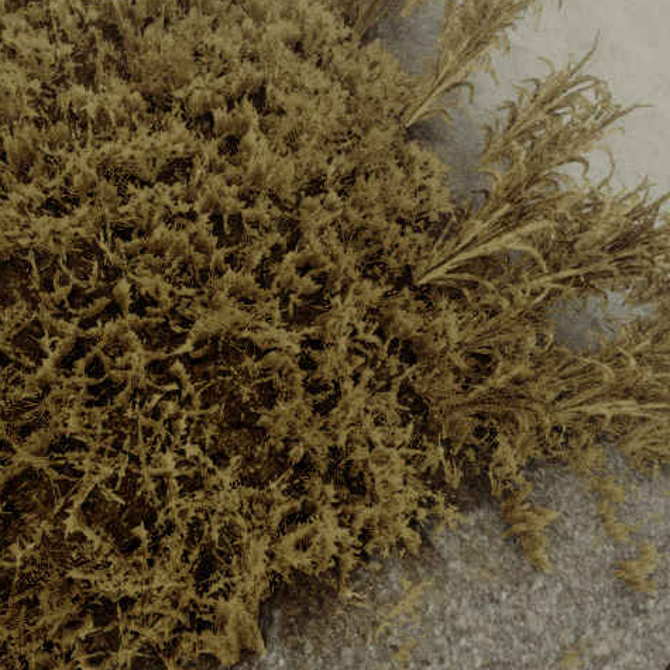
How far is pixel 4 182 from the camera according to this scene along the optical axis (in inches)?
133

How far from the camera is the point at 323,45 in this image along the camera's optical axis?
5.01 metres

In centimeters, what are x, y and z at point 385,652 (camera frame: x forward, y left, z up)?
(326, -35, -214)

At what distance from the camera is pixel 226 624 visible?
10.3 feet

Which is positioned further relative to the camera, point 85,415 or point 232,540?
point 232,540

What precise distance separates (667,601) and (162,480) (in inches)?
179

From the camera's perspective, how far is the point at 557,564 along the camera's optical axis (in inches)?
158

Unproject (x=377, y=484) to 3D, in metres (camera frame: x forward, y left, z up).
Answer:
(3.77, -0.35, -1.19)

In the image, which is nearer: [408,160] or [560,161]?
[408,160]

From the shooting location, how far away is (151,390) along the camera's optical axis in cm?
359

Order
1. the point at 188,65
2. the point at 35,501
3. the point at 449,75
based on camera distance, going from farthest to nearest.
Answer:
the point at 449,75 > the point at 188,65 > the point at 35,501

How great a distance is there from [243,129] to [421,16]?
167 inches

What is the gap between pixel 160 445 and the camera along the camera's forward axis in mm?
3273

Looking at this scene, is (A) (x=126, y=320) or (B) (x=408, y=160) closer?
(A) (x=126, y=320)

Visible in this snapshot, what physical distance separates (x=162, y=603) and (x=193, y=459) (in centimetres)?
91

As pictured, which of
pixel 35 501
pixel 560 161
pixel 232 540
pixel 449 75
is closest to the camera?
pixel 35 501

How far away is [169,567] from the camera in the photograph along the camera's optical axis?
2.96 meters

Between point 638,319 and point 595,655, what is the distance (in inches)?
158

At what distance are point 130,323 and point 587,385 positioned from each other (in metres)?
4.76

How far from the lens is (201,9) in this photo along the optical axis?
186 inches

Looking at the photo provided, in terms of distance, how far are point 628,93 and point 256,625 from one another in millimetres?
11466

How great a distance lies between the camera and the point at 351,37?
18.7 feet

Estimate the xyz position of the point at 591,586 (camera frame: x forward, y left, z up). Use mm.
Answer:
(4085, -2238, -2160)
